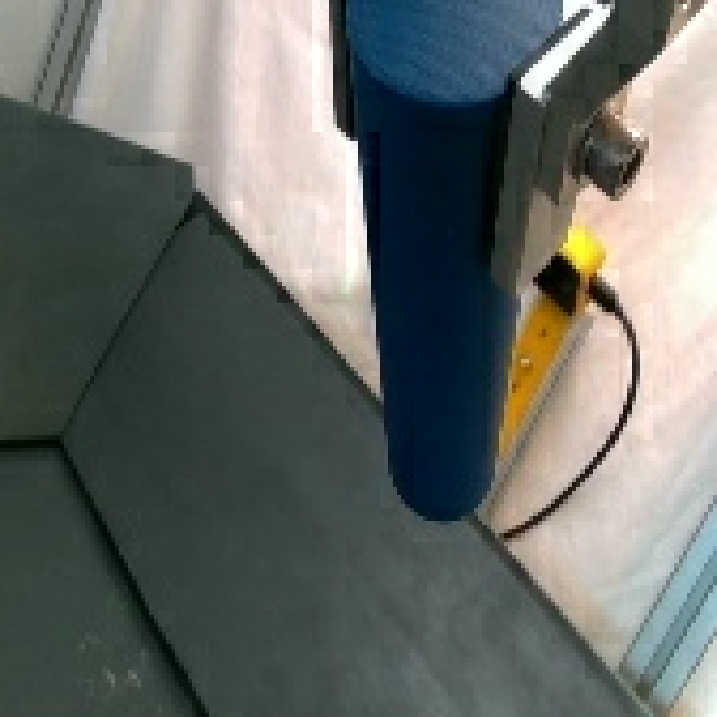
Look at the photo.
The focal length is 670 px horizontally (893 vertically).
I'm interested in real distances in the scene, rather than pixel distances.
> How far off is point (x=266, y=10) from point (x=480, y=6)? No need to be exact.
About 68 centimetres.
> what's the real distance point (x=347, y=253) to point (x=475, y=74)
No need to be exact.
About 55 centimetres.
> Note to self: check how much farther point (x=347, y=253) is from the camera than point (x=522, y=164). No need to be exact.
About 55 centimetres.
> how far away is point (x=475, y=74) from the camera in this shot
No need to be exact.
About 11 centimetres.
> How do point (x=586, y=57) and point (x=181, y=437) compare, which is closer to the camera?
Point (x=586, y=57).
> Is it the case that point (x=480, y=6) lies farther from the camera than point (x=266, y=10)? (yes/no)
No.
